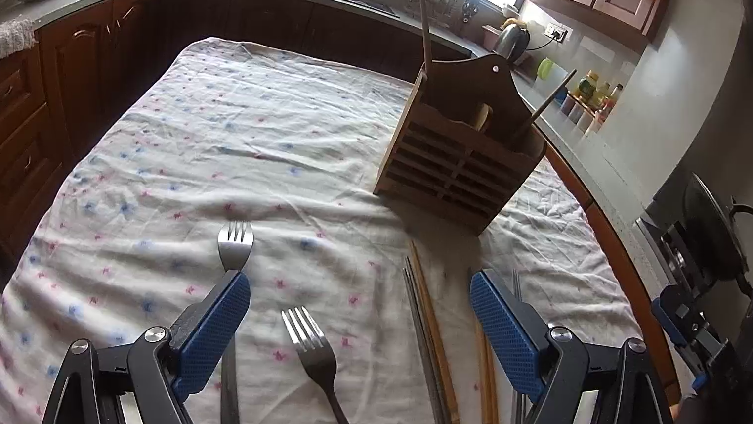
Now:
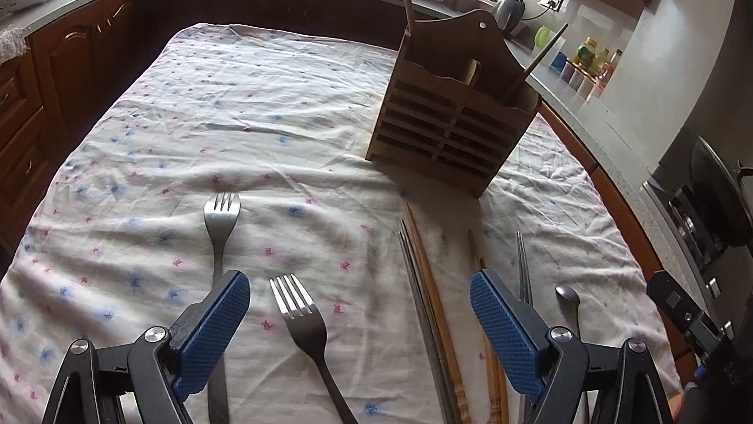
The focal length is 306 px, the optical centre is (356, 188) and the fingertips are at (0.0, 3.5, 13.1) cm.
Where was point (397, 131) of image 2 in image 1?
[406, 169]
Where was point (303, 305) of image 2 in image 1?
[313, 336]
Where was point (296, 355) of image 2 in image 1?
[306, 385]
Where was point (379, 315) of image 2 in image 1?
[384, 349]
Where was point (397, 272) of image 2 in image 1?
[401, 307]
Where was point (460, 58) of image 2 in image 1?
[472, 102]
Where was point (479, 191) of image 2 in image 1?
[479, 229]
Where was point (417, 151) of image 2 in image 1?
[423, 189]
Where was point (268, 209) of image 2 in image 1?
[280, 241]
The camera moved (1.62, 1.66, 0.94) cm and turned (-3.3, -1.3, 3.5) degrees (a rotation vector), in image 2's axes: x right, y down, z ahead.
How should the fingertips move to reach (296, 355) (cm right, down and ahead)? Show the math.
Match in image 1: (306, 385)
Lens distortion: significant, but it mostly cancels in the depth
With the camera's turn undone = (306, 385) rotated by (3.3, 1.3, -3.5) degrees = (326, 363)
Parallax in x = 326 - 296 = 30 px
Pixels from centre = 326 - 356 = -30 px
Depth = (focal length * move right - pixels from centre * move ahead) / parallax = (306 * 1.62 - (-30) * 0.94) / 30 = (495.72 - (-28.2)) / 30 = 523.92 / 30 = 17.5 cm
Right of the camera ~ -4.0 cm
Down from the camera ~ 10.9 cm
From the fingertips = (right, down, depth) - fingertips = (-4.0, 10.9, 17.5) - (0.0, 3.5, 13.1) = (-4.0, 7.4, 4.4) cm
If I closed now, would that point be between the fingertips? no
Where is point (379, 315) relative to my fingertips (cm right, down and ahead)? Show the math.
Match in image 1: (384, 349)
Lens distortion: too large to triangulate
Depth ~ 20.5 cm
Right of the camera ~ 1.6 cm
Down from the camera ~ 9.1 cm
From the fingertips = (right, down, depth) - fingertips = (1.6, 9.1, 20.5) - (0.0, 3.5, 13.1) = (1.6, 5.6, 7.4) cm
If I closed now, would that point be between the fingertips? no
